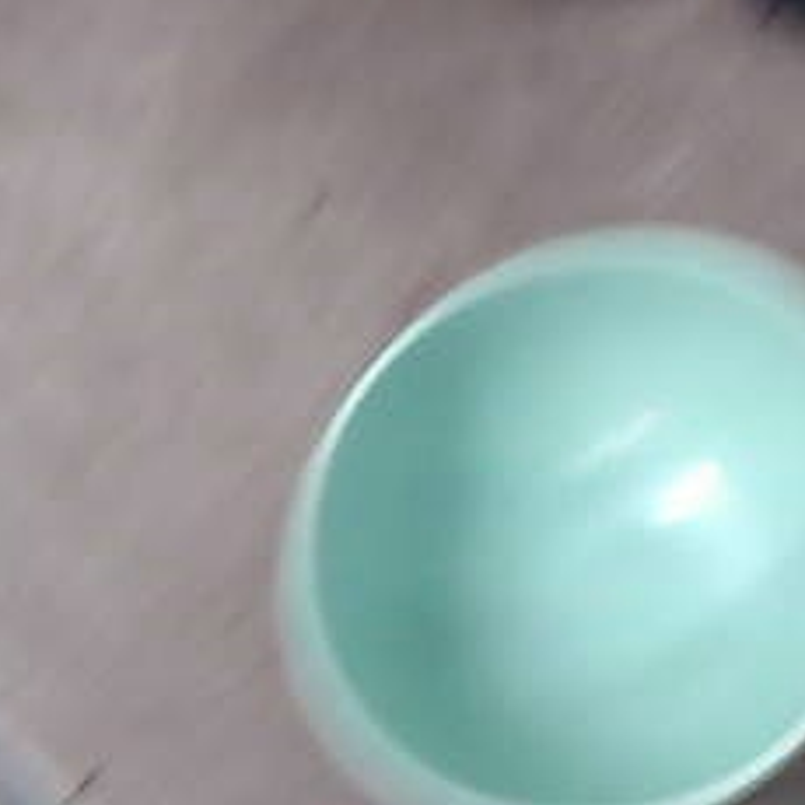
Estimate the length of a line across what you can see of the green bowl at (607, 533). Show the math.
Real size ≈ 11.8 cm
Edges: (417, 320), (783, 767)
Size in pixels = √((783 - 417)² + (767 - 320)²) = 578 px
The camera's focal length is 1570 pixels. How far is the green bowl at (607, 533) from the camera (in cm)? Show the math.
Distance = focal length × real size / size in pixels = 1570 × 11.8 / 578 = 32.1 cm
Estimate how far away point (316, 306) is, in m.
0.404
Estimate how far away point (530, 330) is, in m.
0.335
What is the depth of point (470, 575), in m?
0.350
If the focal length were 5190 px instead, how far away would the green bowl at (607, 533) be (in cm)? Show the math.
Distance = focal length × real size / size in pixels = 5190 × 11.8 / 578 = 106.0 cm
